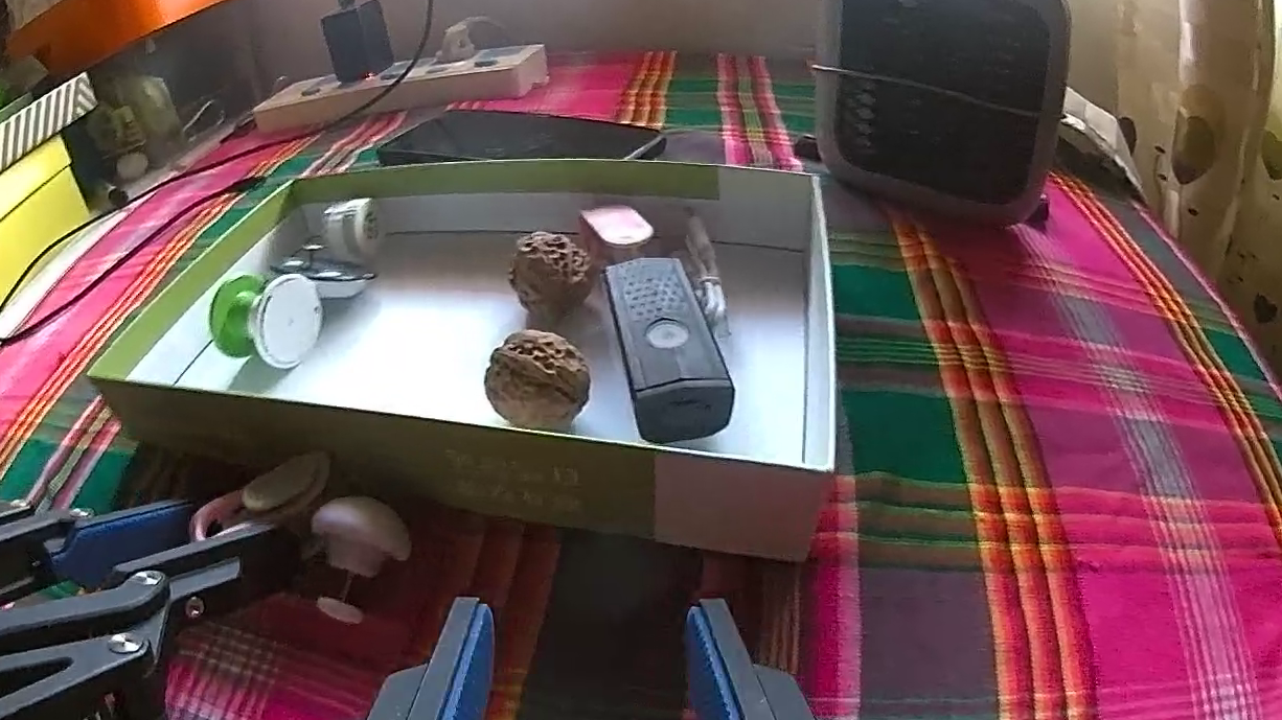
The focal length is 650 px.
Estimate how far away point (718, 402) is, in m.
0.167
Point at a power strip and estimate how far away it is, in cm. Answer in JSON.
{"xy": [503, 72], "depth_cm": 41.0}
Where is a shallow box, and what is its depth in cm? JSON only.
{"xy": [444, 327], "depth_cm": 23.0}
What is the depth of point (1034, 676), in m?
0.124
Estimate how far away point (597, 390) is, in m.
0.201
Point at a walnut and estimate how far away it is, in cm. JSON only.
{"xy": [538, 374], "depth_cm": 17.5}
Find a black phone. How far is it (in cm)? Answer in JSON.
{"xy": [462, 134], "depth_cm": 34.8}
